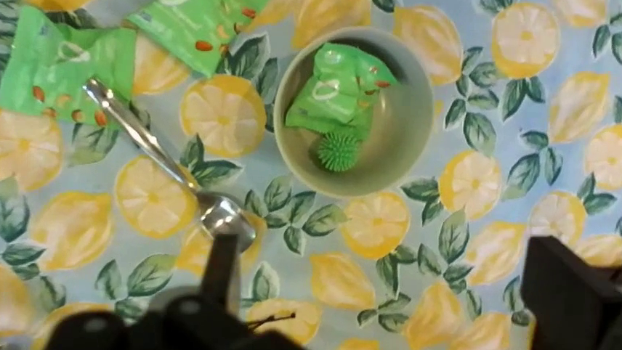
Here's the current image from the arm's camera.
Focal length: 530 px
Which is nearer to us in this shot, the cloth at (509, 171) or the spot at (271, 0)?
the spot at (271, 0)
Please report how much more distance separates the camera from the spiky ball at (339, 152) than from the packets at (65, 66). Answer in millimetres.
64 mm
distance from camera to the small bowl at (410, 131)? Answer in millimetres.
493 mm
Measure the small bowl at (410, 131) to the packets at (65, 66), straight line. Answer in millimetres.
300 mm
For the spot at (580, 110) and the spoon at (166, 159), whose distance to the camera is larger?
the spot at (580, 110)
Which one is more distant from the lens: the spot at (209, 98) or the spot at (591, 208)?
the spot at (591, 208)
